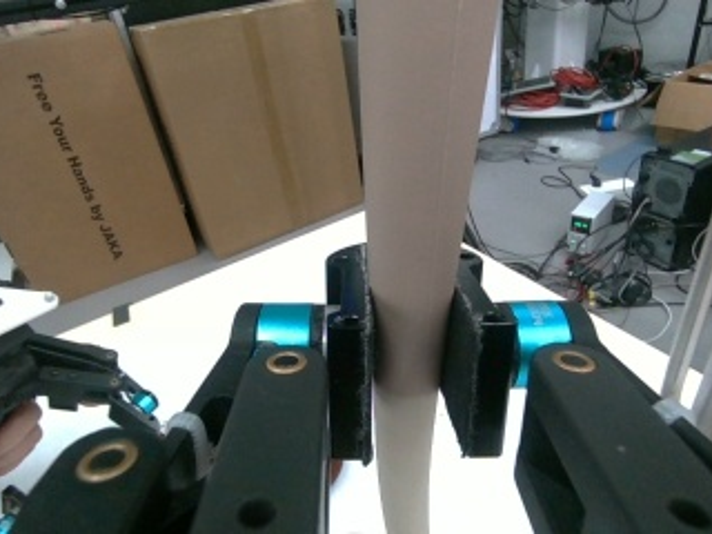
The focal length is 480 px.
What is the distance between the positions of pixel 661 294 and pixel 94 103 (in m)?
2.02

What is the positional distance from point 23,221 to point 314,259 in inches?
61.75

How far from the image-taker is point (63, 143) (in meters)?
1.69

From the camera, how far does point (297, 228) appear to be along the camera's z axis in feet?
7.24

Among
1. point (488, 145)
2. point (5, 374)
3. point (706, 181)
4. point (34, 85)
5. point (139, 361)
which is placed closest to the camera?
point (5, 374)

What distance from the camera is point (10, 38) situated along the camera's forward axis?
1.51m

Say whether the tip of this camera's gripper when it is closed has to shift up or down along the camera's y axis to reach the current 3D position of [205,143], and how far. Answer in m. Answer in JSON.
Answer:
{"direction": "up", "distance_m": 0.484}

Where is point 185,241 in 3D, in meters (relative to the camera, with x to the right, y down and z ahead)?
(-0.733, -0.110, 2.066)

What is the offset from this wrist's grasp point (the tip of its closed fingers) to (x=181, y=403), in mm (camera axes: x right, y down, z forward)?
(-180, 127, 360)

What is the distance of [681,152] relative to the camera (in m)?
1.47

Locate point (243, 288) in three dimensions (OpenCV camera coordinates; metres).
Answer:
(-0.148, 0.028, 0.634)

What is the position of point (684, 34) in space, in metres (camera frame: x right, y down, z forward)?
(1.970, -1.397, 2.908)

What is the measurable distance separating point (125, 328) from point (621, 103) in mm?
2990

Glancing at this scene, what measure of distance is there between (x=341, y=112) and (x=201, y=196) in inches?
27.62

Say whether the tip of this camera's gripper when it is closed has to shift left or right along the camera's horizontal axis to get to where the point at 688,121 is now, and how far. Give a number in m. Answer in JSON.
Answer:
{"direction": "right", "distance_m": 1.606}

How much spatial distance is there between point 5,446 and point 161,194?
1.77 m

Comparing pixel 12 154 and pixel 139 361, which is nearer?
pixel 139 361

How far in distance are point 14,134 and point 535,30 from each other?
281.5cm

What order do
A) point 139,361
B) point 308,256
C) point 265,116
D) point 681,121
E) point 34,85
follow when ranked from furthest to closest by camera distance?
point 681,121 → point 265,116 → point 34,85 → point 308,256 → point 139,361

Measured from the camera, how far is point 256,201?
205.7 cm

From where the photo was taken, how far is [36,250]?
1784mm

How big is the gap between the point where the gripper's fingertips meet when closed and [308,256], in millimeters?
575

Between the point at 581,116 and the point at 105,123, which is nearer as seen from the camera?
the point at 105,123

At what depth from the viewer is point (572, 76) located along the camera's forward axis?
2.81 metres

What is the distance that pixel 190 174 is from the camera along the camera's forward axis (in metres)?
1.87

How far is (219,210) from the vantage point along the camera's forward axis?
78.06 inches

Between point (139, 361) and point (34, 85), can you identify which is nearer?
point (139, 361)
